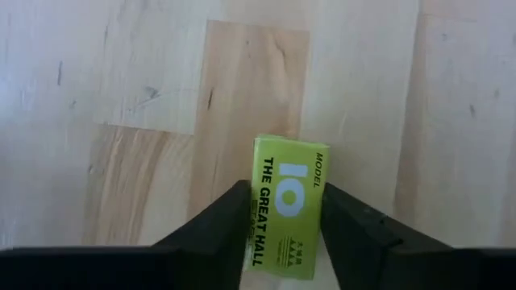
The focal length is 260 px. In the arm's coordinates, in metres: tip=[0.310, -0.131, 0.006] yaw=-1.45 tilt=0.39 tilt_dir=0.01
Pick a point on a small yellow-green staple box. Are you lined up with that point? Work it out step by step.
Small yellow-green staple box: at (289, 205)
Where the gripper would land: (284, 193)
Error right in the picture ≈ 0.000 m
Error up in the picture ≈ -0.002 m
Picture right, in the arm's axes = (cos(yaw), sin(yaw)) = (cos(-1.45), sin(-1.45)) = (0.121, -0.993)
Picture up, in the arm's axes = (-sin(yaw), cos(yaw)) = (0.993, 0.121)
Move = error right × picture right + error up × picture up = 0.000 × (0.121, -0.993) + (-0.002) × (0.993, 0.121) = (-0.002, 0.000) m
Target = tip + move = (0.310, -0.131) + (-0.002, 0.000) = (0.308, -0.131) m
Distance to move = √((-0.002)² + 0.000²) = 0.002 m
Lined up (within 0.02 m)? 0.002 < 0.02, so yes
